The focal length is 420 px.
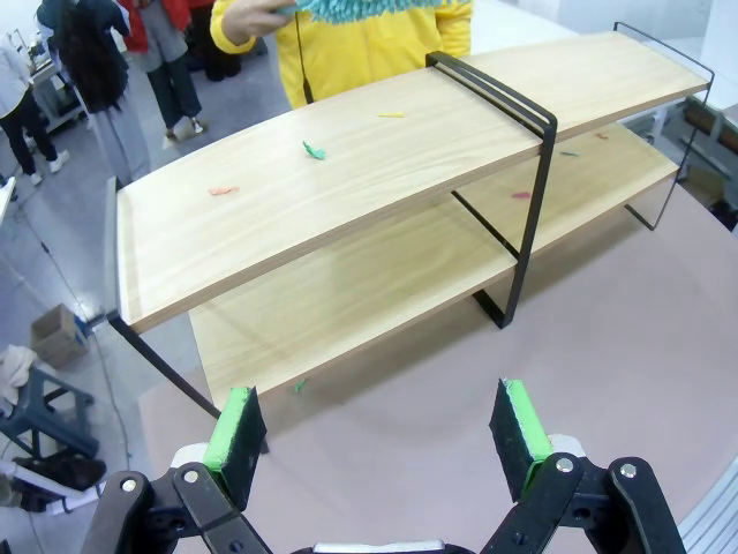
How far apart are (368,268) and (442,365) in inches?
7.59

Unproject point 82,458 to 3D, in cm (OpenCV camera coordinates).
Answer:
(-121.2, 74.2, 136.4)

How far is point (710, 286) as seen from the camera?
604 mm

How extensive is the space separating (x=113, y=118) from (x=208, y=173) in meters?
2.419

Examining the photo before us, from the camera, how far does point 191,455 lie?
101 mm

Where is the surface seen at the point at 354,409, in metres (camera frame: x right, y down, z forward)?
(-0.020, 0.180, 0.579)

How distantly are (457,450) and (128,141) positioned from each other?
2686 mm

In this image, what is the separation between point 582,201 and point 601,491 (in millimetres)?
554

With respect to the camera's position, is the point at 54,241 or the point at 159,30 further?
the point at 54,241

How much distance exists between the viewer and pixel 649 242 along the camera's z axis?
26.77 inches

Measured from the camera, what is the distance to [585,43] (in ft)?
1.641

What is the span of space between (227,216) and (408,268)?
24.8cm

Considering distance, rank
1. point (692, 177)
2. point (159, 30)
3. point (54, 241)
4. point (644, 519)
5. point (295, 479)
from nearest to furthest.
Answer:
point (644, 519), point (295, 479), point (692, 177), point (159, 30), point (54, 241)

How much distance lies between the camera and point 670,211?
0.718m

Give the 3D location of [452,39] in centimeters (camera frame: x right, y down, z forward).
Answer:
(16.7, -48.3, 72.3)

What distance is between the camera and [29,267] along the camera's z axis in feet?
7.581

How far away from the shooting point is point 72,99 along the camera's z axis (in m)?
3.965

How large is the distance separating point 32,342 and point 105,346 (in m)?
0.401

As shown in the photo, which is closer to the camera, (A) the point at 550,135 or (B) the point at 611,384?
(A) the point at 550,135

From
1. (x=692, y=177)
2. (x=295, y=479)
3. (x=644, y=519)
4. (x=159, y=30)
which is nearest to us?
(x=644, y=519)

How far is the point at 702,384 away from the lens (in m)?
0.506

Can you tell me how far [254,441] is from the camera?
0.123 meters

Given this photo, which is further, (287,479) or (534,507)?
(287,479)
